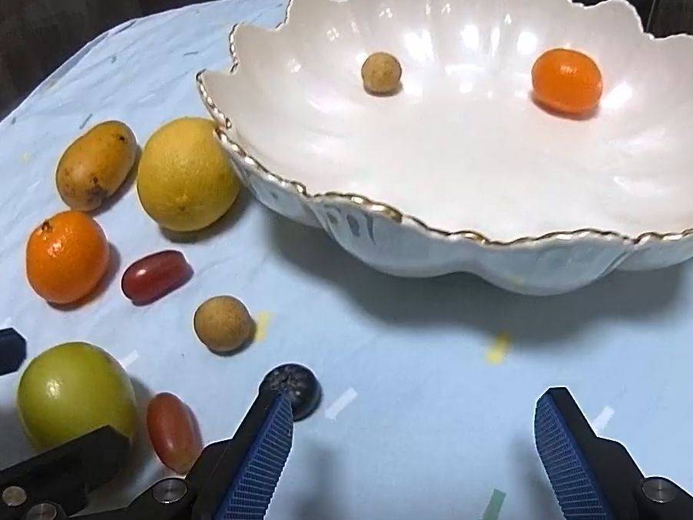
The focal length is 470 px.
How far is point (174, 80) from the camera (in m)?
0.323
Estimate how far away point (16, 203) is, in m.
0.234
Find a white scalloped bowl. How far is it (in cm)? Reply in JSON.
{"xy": [450, 173], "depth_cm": 23.9}
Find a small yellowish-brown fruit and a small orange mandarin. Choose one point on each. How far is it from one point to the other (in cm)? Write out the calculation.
Small yellowish-brown fruit: pixel (223, 323), depth ~ 17.0 cm
Small orange mandarin: pixel (66, 250), depth ~ 17.5 cm
Gap in the image plane ~ 9.2 cm
Depth gap = 17.5 - 17.0 = 0.5 cm
Straight-line distance = sqrt(gap in the image plane**2 + depth gap**2) = sqrt(9.2**2 + 0.5**2) = 9.2 cm
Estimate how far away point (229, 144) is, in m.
0.149
